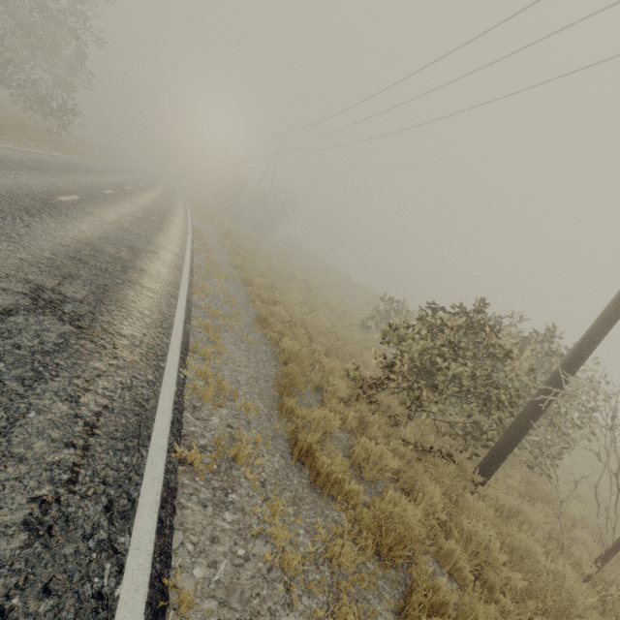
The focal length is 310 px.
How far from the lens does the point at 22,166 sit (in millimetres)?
10180

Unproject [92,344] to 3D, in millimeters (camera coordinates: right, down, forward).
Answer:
(-2688, 425, 3832)

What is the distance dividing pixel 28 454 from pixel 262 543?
2.04 m

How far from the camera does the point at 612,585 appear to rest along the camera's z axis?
4500 millimetres

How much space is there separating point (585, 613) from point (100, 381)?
6.49 m

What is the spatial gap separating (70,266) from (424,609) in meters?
6.74

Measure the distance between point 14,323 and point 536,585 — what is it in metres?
7.13

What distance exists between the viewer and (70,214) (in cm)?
791

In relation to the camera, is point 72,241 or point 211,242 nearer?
point 72,241

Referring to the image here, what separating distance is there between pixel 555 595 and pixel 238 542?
4.18 meters

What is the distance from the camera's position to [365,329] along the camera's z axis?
627 inches

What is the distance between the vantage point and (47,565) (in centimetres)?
184

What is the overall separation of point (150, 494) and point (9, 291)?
329 centimetres

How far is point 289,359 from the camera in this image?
6.93m

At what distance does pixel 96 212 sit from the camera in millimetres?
9375

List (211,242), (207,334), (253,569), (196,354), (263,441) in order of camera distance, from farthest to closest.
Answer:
(211,242) → (207,334) → (196,354) → (263,441) → (253,569)

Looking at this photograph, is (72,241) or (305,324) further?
(305,324)

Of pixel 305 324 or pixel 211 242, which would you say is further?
pixel 211 242

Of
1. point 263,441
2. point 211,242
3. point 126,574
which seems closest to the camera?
point 126,574

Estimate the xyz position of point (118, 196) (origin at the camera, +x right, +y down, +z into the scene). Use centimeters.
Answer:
(-855, -509, 1386)

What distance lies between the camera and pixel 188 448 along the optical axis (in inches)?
132

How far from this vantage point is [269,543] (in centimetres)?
287
